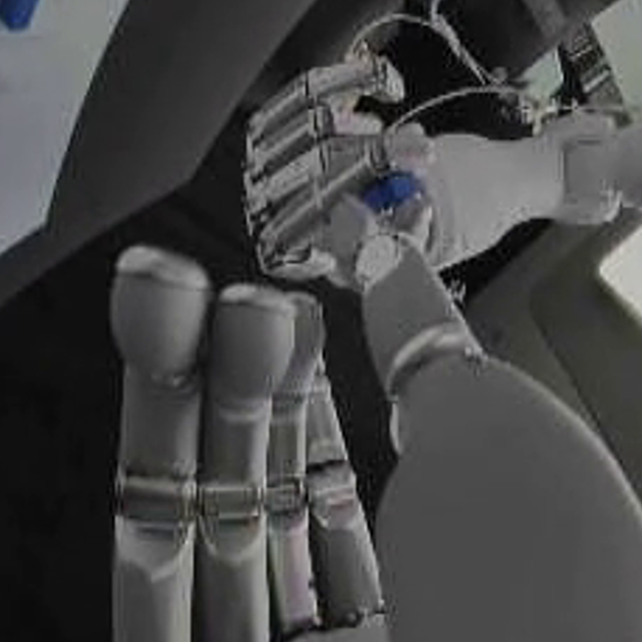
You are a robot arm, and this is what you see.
(1) How far is the spot at pixel 629,284 from me, looking through this camera in feet? Just the number.
Solution: 5.5
(2) which is deeper the spot at pixel 71,435 or the spot at pixel 626,250
Solution: spot at pixel 626,250
(3) how far away is the spot at pixel 183,121 from the camera in this shot
Report lengths in feet. Just the number.
Solution: 1.7
(4) What's the camera depth reading for the spot at pixel 567,357 in feet? Just the number.
Solution: 6.1
(5) Tell me which of the spot at pixel 550,368 and the spot at pixel 623,194 sits nearer to the lens.
Solution: spot at pixel 623,194
